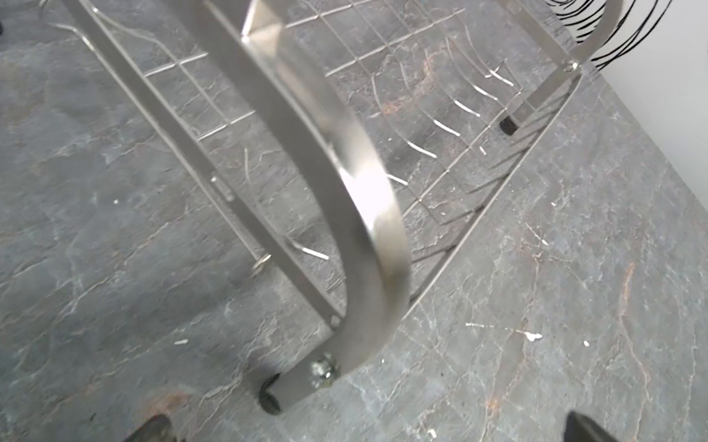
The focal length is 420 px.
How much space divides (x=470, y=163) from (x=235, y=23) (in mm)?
291

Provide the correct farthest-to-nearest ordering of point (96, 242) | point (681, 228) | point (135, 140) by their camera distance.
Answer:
1. point (681, 228)
2. point (135, 140)
3. point (96, 242)

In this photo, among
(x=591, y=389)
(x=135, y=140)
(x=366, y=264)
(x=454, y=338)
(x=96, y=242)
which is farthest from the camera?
(x=591, y=389)

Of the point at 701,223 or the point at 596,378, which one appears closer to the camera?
the point at 596,378

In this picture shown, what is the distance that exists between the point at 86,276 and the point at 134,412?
59 millimetres

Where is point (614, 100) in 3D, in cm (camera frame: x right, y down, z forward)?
(35.5, -15.4, 54.0)

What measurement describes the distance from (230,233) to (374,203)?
0.519ft

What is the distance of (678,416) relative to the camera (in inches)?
12.71

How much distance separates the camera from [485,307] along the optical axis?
28.3 centimetres

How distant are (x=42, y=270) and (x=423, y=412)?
0.194 m

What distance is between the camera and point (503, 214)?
0.335m

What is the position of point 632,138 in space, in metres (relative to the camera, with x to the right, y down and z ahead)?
(0.362, -0.101, 0.515)

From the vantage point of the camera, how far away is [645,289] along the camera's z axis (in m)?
0.379

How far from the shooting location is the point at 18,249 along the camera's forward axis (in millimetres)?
183

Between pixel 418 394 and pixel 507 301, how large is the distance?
101 millimetres

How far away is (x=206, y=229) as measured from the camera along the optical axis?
0.729 ft

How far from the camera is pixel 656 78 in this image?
1.844 ft

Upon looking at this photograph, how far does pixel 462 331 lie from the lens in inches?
10.51

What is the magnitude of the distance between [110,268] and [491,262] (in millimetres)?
239

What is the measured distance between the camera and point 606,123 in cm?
49.8

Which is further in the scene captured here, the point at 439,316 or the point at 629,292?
the point at 629,292

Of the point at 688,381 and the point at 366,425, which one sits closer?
the point at 366,425

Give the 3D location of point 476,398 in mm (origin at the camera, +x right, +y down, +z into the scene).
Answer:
(74, 98, 250)
